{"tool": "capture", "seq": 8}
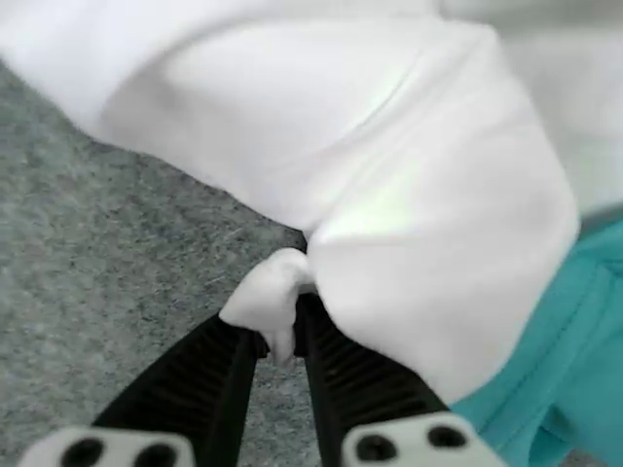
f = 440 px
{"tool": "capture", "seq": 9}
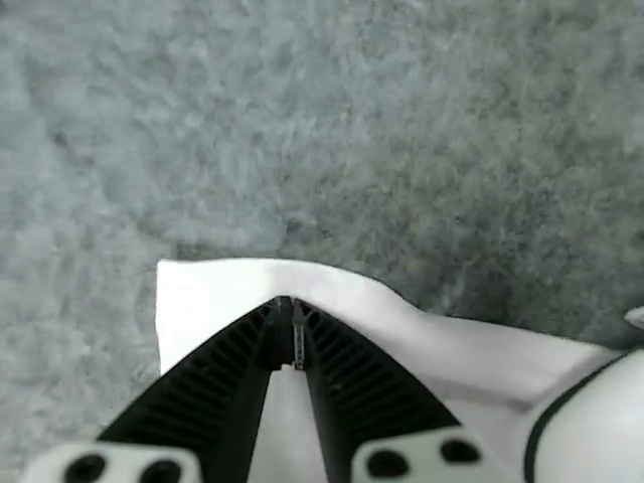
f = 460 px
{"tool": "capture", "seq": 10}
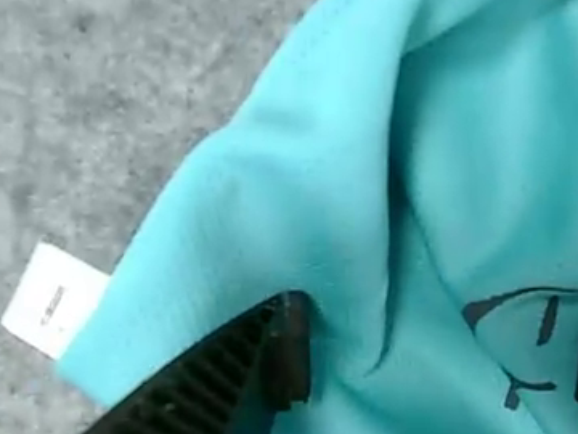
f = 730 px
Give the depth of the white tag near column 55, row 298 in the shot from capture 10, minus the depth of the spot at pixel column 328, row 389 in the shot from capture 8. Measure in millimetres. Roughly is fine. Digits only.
44
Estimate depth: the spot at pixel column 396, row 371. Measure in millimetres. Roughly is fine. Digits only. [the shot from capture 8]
95
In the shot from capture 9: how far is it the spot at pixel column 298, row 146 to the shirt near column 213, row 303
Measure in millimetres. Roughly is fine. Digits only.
51
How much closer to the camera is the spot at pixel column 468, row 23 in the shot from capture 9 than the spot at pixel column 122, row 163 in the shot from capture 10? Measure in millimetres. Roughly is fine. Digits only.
20
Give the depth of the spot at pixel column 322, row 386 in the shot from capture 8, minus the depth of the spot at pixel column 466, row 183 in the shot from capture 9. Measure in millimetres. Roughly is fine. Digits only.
-28
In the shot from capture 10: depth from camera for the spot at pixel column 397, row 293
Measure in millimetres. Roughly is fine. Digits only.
127
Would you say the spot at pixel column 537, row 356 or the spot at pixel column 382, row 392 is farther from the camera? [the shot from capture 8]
spot at pixel column 537, row 356
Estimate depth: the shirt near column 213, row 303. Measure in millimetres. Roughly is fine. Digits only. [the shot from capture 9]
132
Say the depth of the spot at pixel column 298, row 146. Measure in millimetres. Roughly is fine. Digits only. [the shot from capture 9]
119
